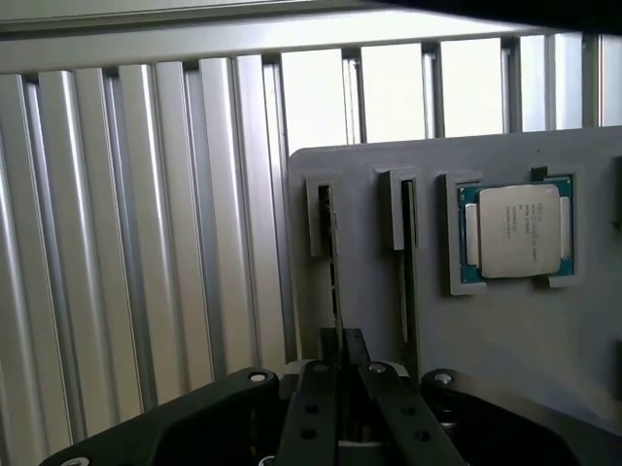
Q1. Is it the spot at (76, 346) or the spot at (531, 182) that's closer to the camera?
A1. the spot at (531, 182)

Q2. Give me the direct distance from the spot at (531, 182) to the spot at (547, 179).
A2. 1.0 cm

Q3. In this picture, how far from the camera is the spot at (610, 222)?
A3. 18.5 cm

